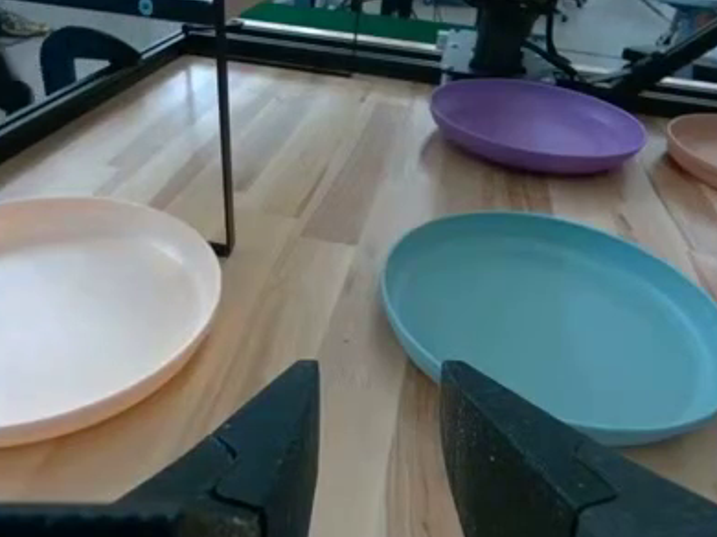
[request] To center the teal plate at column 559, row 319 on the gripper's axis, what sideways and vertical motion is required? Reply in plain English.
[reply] Move 0.116 m to the right and 0.077 m down.
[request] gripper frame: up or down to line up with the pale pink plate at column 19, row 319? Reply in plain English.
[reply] Move down.
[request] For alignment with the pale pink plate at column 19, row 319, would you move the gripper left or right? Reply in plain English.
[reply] Confirmed: left.
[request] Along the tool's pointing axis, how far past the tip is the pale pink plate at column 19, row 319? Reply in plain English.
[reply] About 0.182 m, forward only.
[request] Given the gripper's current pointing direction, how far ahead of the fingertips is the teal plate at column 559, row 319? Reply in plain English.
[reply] About 0.211 m along the axis.
